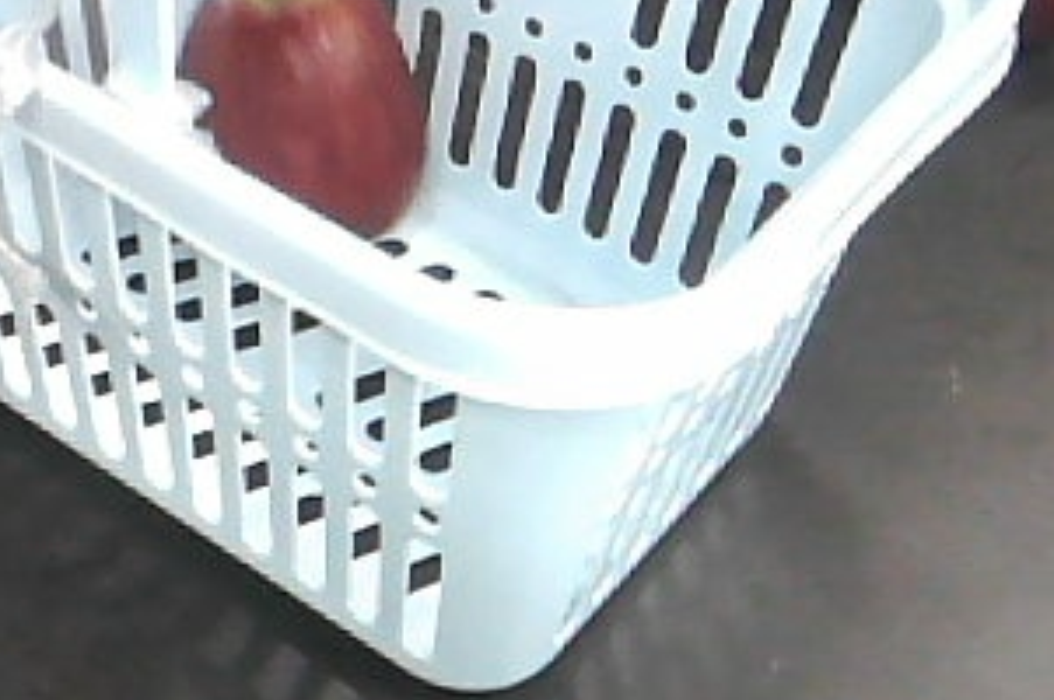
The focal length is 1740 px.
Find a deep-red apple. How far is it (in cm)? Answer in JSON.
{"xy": [292, 50], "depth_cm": 46.8}
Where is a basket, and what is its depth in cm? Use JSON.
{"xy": [688, 33], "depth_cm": 44.7}
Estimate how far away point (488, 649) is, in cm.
40.8
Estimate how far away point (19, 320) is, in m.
0.424
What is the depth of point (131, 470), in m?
0.439
